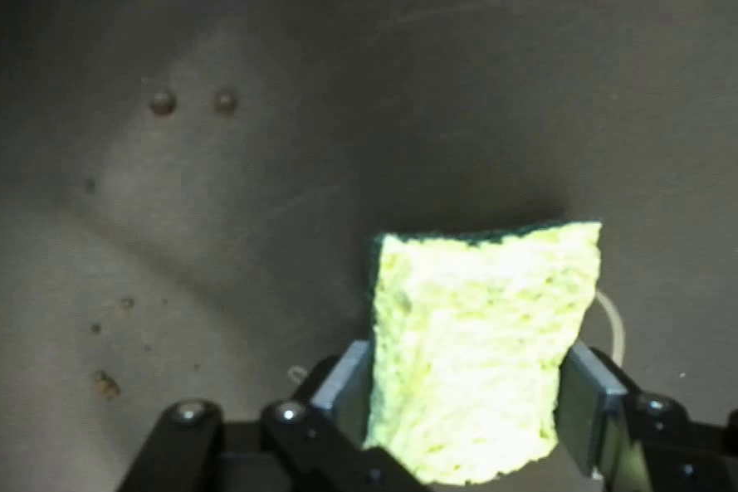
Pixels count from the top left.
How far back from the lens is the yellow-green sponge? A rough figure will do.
About 14 centimetres.
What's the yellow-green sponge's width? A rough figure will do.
My estimate is 5 centimetres.
